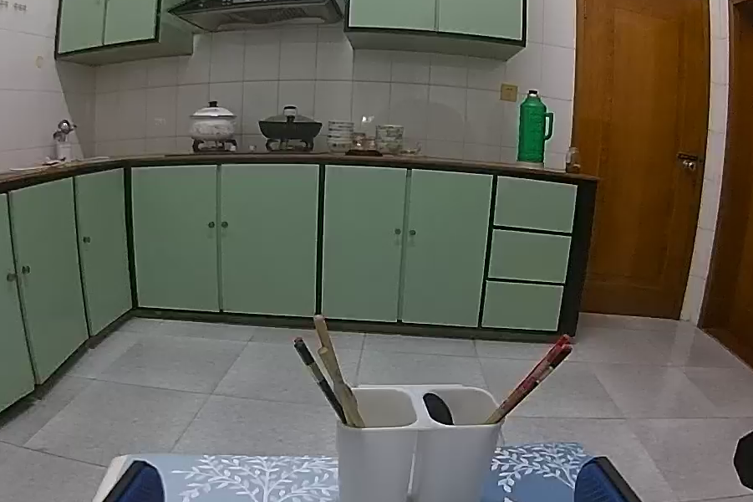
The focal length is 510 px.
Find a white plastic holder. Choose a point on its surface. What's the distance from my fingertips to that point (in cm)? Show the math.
Where the fingertips would meet: at (367, 449), depth ≈ 13.1 cm
White plastic holder: at (375, 458), depth ≈ 43.9 cm
Forward = object depth - fingertip depth = 43.9 - 13.1 = 30.8 cm
Right of the fingertips ≈ 0.6 cm
Down from the fingertips ≈ 9.1 cm
Distance = √(forward² + right² + down²) = √(30.8² + 0.6² + 9.1²) = 32.1 cm
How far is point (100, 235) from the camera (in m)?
2.00
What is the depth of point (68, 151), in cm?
222.5
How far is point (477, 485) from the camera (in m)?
0.47
